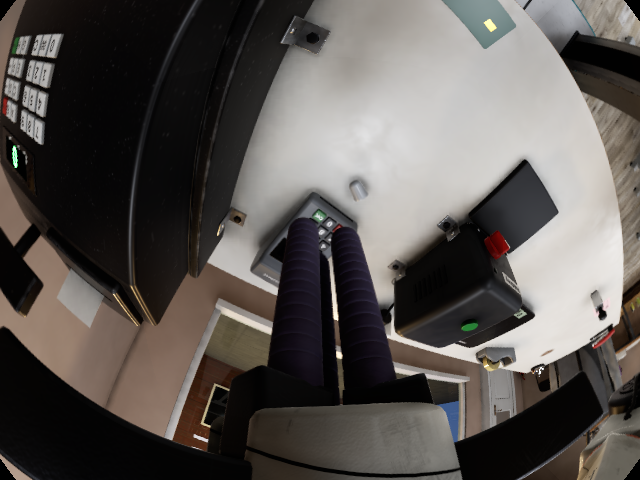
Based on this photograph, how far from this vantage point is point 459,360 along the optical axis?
2.192 metres

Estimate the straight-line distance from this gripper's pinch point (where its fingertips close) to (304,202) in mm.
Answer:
153

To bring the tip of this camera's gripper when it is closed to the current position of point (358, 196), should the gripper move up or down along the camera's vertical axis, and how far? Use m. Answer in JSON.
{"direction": "up", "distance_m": 0.050}

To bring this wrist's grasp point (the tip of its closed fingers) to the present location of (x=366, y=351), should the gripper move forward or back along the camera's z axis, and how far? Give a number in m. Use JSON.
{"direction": "back", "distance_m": 0.075}

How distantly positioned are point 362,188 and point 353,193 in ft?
0.040

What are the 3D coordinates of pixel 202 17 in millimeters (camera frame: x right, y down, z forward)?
(-57, -108, 65)

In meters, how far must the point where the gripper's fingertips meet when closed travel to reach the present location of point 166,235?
0.139

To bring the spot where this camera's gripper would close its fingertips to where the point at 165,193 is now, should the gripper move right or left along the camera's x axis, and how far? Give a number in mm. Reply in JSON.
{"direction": "left", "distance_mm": 112}

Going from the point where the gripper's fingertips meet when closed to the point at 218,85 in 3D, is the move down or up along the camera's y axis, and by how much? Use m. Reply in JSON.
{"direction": "up", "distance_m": 0.103}

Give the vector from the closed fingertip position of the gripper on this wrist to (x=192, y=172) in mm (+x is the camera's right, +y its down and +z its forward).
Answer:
(-108, -56, 29)

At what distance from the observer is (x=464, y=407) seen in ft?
5.959

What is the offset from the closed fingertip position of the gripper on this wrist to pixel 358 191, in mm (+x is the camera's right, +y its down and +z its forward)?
(43, -55, 120)

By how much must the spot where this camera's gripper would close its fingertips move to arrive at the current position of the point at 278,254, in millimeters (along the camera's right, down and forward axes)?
(-60, 21, 189)

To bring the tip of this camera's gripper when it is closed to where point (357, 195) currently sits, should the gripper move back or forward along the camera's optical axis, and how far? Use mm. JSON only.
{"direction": "forward", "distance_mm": 123}

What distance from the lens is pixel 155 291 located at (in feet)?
0.628

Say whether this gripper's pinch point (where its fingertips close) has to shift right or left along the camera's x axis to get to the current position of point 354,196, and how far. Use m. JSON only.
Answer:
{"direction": "right", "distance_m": 0.040}

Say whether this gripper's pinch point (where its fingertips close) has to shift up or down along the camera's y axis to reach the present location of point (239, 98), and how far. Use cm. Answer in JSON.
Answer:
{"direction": "up", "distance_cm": 10.9}

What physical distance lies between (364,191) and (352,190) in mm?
14

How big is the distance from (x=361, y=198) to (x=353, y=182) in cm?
2.1

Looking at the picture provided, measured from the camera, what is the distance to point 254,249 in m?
0.397
